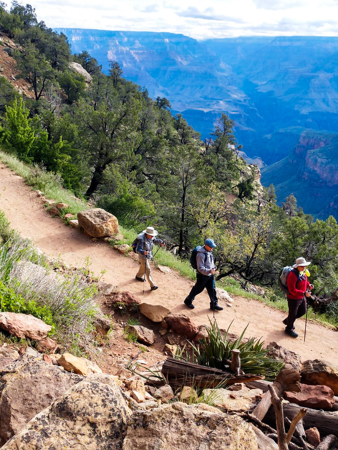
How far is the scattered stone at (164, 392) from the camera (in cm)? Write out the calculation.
Edges: (153, 397), (172, 389)
Actual span ≈ 22.9 cm
Span in pixels = sqrt((172 - 153)^2 + (397 - 389)^2) = 21 px
Focal length ≈ 360 px
Distance = focal length * actual span / span in pixels = 360 * 22.9 / 21 = 392.6 cm
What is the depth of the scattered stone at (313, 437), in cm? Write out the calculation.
Edges: (310, 428), (316, 446)
Actual span ≈ 20.1 cm
Span in pixels = sqrt((316 - 310)^2 + (446 - 428)^2) = 19 px
Distance = focal length * actual span / span in pixels = 360 * 20.1 / 19 = 380.8 cm
